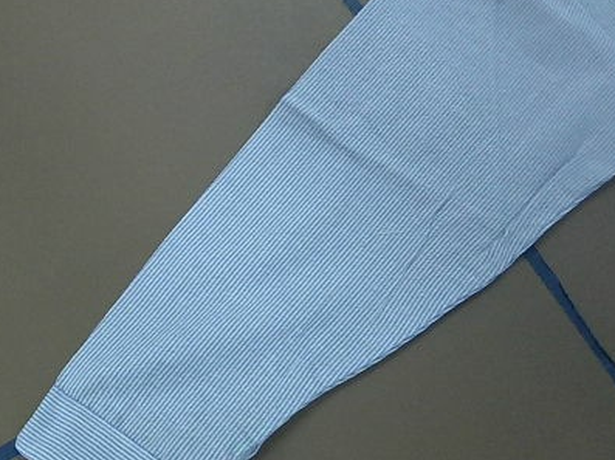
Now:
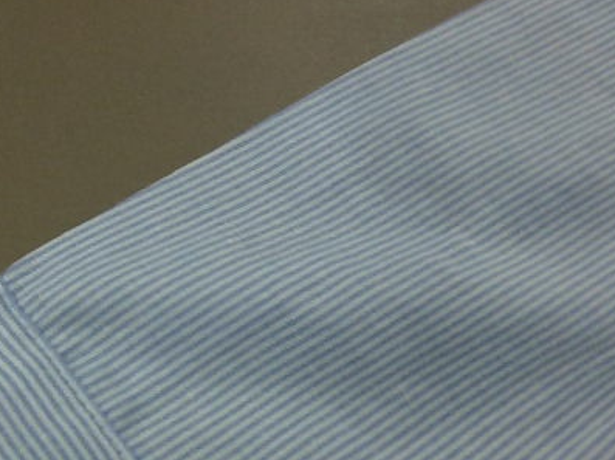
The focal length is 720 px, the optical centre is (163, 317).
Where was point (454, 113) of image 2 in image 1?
[212, 245]
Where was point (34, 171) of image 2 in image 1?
[51, 337]
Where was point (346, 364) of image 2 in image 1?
[192, 373]
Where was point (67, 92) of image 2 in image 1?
[51, 297]
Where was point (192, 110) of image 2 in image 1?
[103, 286]
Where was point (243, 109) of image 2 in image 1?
[124, 277]
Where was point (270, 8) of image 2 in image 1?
[121, 224]
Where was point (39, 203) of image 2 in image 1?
[57, 349]
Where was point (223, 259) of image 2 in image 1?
[134, 348]
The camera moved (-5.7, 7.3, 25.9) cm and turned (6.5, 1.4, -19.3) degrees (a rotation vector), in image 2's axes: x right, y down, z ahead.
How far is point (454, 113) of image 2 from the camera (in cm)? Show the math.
In image 1: (212, 245)
Lens distortion: small
Without the rotation = (212, 245) rotated by (-6.5, -1.4, 19.3) degrees = (202, 343)
Disparity in x = 202 − 454 = -252 px
Pixels from centre = 202 − 163 = 39 px
Depth = (focal length × move right − pixels from centre × move ahead) ÷ disparity = (720 × (-5.7) − 39 × 25.9) ÷ (-252) = (-4104 − 1010.1) ÷ (-252) = -5114.1 ÷ (-252) = 20.3 cm
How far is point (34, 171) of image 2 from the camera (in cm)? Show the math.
In image 1: (51, 337)
Lens distortion: small
Without the rotation = (51, 337) rotated by (-6.5, -1.4, 19.3) degrees = (18, 376)
Disparity in y = 376 − 171 = 205 px
Pixels from centre = 376 − 317 = 59 px
Depth = (focal length × move down − pixels from centre × move ahead) ÷ disparity = (720 × 7.3 − 59 × 25.9) ÷ 205 = (5256 − 1528.1) ÷ 205 = 3727.9 ÷ 205 = 18.2 cm
